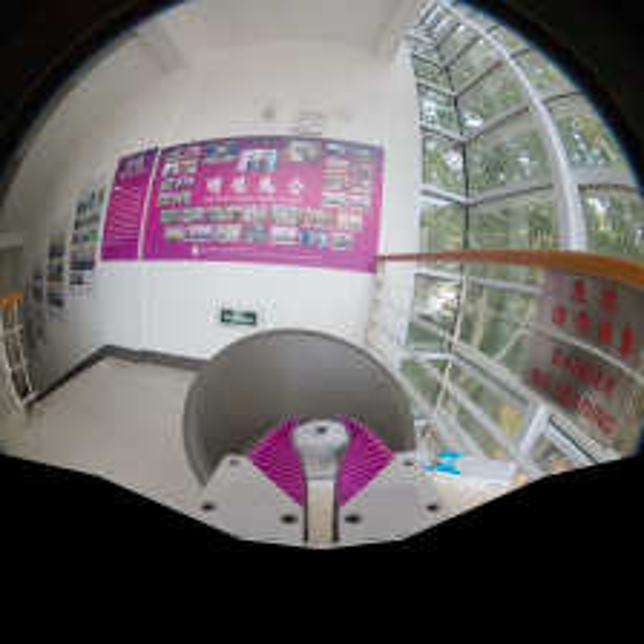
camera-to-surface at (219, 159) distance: 1.77 m
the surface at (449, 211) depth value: 2.10 m
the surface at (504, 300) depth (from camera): 1.62 m
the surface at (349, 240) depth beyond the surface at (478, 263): 1.31 m
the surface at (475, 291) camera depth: 2.03 m
